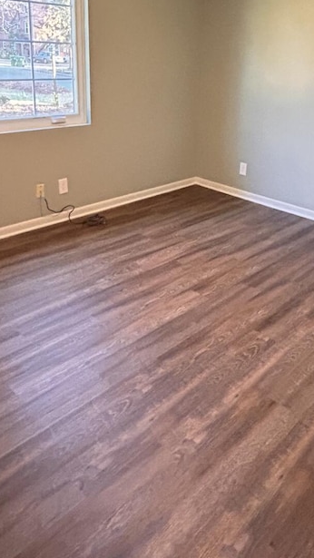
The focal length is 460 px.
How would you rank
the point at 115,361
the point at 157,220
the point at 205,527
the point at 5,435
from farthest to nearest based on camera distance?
the point at 157,220, the point at 115,361, the point at 5,435, the point at 205,527

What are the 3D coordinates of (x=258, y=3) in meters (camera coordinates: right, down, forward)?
(0.90, -2.47, 3.69)

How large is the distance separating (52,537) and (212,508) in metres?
0.51

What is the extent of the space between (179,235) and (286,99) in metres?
1.59

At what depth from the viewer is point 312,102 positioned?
12.0 ft

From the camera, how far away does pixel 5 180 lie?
3.46m

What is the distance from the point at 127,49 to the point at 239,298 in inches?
94.6

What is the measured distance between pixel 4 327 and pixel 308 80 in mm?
3023

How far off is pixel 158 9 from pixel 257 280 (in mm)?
2617

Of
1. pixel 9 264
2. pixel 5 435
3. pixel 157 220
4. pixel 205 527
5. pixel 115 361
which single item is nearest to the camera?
pixel 205 527

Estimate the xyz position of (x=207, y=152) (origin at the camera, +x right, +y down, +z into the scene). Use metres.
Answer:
(0.53, -1.34, 4.69)

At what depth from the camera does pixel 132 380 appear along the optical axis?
2.22m

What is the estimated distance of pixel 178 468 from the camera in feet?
5.95

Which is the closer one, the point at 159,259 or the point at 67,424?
the point at 67,424

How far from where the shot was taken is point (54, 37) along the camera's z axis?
332cm

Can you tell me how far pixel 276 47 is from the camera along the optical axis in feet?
12.2

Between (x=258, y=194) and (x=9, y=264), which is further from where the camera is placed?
(x=258, y=194)

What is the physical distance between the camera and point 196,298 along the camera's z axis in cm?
284

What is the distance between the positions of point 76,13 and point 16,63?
66 cm

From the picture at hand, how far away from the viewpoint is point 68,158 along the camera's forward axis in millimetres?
3751

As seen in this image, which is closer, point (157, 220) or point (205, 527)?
point (205, 527)

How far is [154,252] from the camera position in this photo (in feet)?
11.1

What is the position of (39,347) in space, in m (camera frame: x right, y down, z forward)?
(-0.57, 0.31, 2.45)
